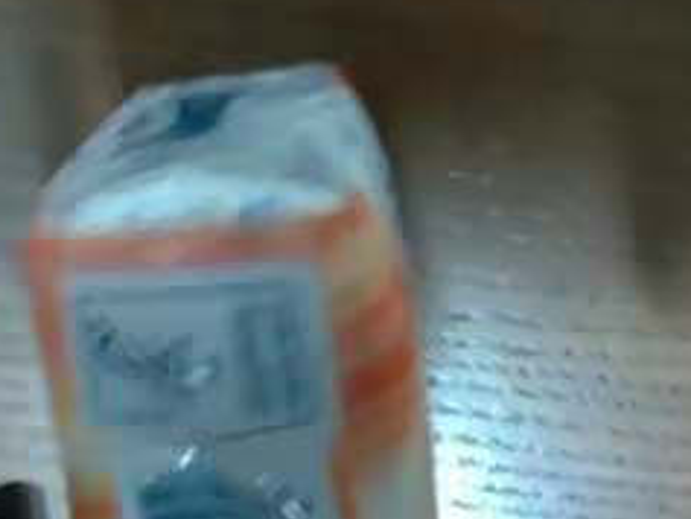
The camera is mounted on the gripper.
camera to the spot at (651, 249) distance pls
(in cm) Around 11.5 centimetres.
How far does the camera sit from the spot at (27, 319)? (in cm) Close to 11.9 centimetres.
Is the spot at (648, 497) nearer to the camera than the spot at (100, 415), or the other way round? The spot at (100, 415) is closest.
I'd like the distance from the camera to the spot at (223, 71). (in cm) Roughly 10.8 centimetres from the viewpoint.
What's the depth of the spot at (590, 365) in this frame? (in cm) That's 12.1 centimetres.
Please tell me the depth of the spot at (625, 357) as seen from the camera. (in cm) 12.0 centimetres, roughly.
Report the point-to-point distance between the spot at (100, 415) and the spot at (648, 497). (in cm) Around 8.7 centimetres, point to point.
